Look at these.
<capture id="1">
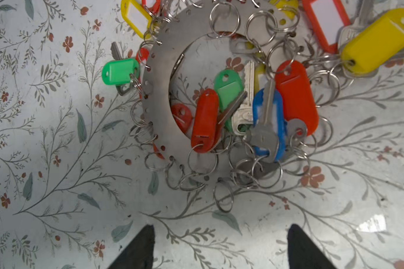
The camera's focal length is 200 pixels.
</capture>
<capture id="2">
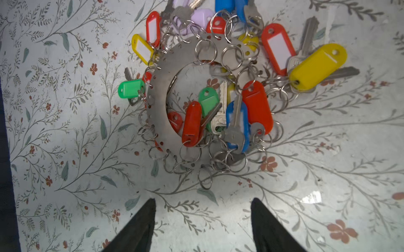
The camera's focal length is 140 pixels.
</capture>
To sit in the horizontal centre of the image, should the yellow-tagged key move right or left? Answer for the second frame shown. Left
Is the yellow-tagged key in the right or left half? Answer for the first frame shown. Right
